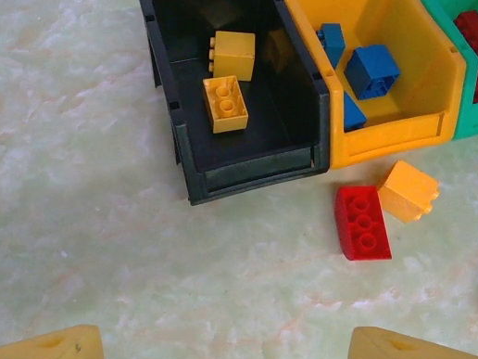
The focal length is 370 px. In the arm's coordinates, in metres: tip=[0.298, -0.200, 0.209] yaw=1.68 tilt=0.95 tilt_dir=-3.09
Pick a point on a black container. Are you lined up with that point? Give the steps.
Black container: pixel (286, 100)
Where the gripper would land, going straight down: (206, 357)
Offset right in the image ~ 0.065 m
Offset up in the image ~ 0.216 m
Image right, in the arm's axes = (cos(yaw), sin(yaw)) = (cos(1.68), sin(1.68)) = (-0.109, 0.994)
Image up, in the arm's axes = (-sin(yaw), cos(yaw)) = (-0.994, -0.109)
Move = offset right * image right + offset up * image up = 0.065 * (-0.109, 0.994) + 0.216 * (-0.994, -0.109) = (-0.222, 0.041) m
Target = tip + move = (0.298, -0.200) + (-0.222, 0.041) = (0.076, -0.159) m
Length of the move = sqrt((-0.222)**2 + 0.041**2) = 0.226 m
Lined up (within 0.02 m)? 0.226 >= 0.02, so no
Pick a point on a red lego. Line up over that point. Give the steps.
Red lego: pixel (358, 210)
Where the gripper would land, going straight down: (206, 357)
Offset right in the image ~ 0.121 m
Offset up in the image ~ 0.113 m
Image right, in the arm's axes = (cos(yaw), sin(yaw)) = (cos(1.68), sin(1.68)) = (-0.109, 0.994)
Image up, in the arm's axes = (-sin(yaw), cos(yaw)) = (-0.994, -0.109)
Move = offset right * image right + offset up * image up = 0.121 * (-0.109, 0.994) + 0.113 * (-0.994, -0.109) = (-0.126, 0.108) m
Target = tip + move = (0.298, -0.200) + (-0.126, 0.108) = (0.172, -0.092) m
Length of the move = sqrt((-0.126)**2 + 0.108**2) = 0.166 m
Lined up to begin with (within 0.02 m)? 0.166 >= 0.02, so no
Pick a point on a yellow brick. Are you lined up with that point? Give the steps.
Yellow brick: pixel (408, 191)
Where the gripper would land, going straight down: (206, 357)
Offset right in the image ~ 0.161 m
Offset up in the image ~ 0.127 m
Image right, in the arm's axes = (cos(yaw), sin(yaw)) = (cos(1.68), sin(1.68)) = (-0.109, 0.994)
Image up, in the arm's axes = (-sin(yaw), cos(yaw)) = (-0.994, -0.109)
Move = offset right * image right + offset up * image up = 0.161 * (-0.109, 0.994) + 0.127 * (-0.994, -0.109) = (-0.144, 0.146) m
Target = tip + move = (0.298, -0.200) + (-0.144, 0.146) = (0.154, -0.054) m
Length of the move = sqrt((-0.144)**2 + 0.146**2) = 0.205 m
Lined up (within 0.02 m)? 0.205 >= 0.02, so no
